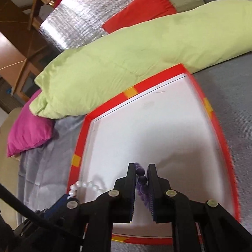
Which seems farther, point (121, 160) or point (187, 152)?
point (121, 160)

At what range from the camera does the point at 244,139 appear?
0.363 ft

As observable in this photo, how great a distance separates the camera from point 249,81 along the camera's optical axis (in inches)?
5.41

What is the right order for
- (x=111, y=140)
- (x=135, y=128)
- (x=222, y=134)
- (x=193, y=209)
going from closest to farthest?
(x=193, y=209)
(x=222, y=134)
(x=135, y=128)
(x=111, y=140)

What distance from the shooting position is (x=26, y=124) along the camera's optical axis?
1.705ft

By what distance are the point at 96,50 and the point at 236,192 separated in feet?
1.172

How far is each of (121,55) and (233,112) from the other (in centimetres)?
23.7

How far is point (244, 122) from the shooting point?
0.391ft

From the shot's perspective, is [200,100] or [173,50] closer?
[200,100]

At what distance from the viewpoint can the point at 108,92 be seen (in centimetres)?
31.5

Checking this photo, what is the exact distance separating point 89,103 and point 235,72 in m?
0.344

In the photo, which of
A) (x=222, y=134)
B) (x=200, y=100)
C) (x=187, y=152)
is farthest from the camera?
(x=200, y=100)

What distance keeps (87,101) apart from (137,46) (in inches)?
7.44

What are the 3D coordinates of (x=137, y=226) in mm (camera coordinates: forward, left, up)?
(130, -11, -122)

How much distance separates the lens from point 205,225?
1.93 inches

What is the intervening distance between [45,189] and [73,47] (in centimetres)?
88.9

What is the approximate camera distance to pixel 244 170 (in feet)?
0.308

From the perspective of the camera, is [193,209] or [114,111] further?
[114,111]

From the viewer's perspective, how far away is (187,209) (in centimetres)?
5.8

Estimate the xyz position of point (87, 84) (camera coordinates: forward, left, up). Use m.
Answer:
(0.313, 0.096, 0.103)

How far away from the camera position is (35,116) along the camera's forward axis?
1.639 ft

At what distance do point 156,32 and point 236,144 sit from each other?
242 mm

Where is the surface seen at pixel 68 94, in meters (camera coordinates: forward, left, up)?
(0.342, 0.162, 0.088)
